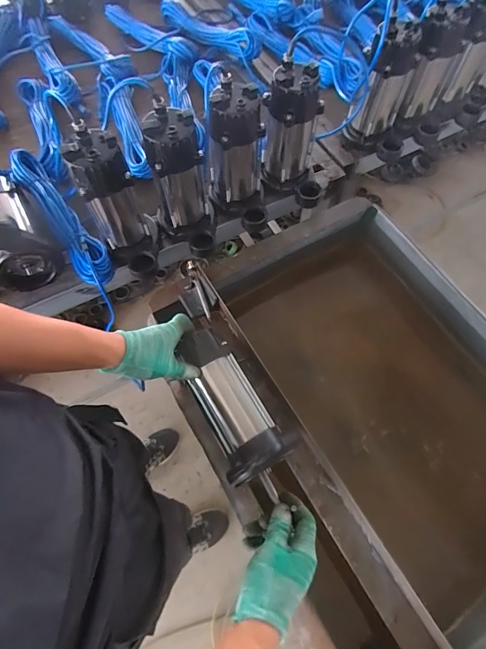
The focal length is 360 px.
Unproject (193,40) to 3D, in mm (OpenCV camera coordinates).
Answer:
(-138, -786, 992)

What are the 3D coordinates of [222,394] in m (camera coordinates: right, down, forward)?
(-0.032, 0.106, 0.545)

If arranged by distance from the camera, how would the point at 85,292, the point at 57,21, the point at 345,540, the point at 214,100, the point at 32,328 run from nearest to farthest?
the point at 32,328 → the point at 345,540 → the point at 214,100 → the point at 85,292 → the point at 57,21

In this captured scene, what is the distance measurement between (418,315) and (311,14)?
887mm

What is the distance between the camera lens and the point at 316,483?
56.4 centimetres

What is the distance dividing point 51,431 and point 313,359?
620 millimetres

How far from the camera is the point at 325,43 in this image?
3.196 ft

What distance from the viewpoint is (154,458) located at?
125.1 centimetres

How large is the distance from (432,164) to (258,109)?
1512 millimetres

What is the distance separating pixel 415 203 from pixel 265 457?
5.688 feet

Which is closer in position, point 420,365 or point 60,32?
point 420,365

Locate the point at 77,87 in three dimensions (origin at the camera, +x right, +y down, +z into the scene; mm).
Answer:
(-414, -592, 896)

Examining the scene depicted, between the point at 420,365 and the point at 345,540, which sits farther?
the point at 420,365

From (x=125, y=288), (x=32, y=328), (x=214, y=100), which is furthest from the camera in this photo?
(x=125, y=288)

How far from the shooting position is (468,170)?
195.7 cm

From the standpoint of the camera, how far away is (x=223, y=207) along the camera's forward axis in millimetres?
788

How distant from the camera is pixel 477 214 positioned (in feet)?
5.16

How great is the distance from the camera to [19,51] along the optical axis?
0.94 m

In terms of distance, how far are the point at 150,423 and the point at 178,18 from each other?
4.360 feet

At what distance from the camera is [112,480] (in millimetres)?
367

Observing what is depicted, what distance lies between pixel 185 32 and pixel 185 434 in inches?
50.67

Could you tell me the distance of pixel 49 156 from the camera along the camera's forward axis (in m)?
0.80

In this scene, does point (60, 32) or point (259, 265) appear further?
point (60, 32)
